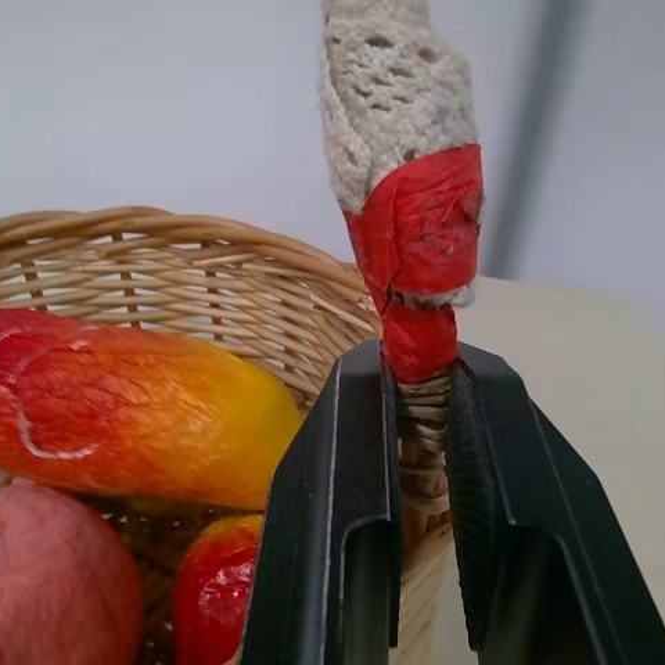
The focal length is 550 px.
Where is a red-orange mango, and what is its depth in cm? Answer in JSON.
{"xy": [100, 408], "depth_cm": 14.5}
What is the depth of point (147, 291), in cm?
21.3
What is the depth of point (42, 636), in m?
0.120
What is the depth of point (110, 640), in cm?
13.1
